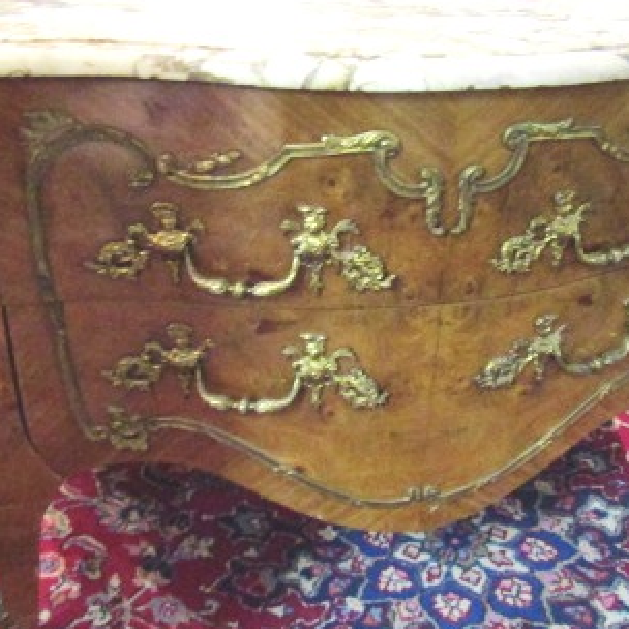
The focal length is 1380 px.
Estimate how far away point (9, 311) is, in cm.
156.8
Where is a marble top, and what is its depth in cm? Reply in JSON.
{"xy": [354, 3], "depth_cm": 164.3}
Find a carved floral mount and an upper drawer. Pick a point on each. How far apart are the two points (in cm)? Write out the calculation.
Carved floral mount: pixel (303, 259), depth ~ 155.6 cm
Upper drawer: pixel (373, 187), depth ~ 152.4 cm
Offset across the image ~ 11.2 cm
Depth offset = 155.6 - 152.4 = 3.2 cm
Straight-line distance = sqrt(offset across the image**2 + depth offset**2) = sqrt(11.2**2 + 3.2**2) = 11.6 cm
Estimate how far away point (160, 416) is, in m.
1.701
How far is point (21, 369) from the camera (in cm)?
161.6
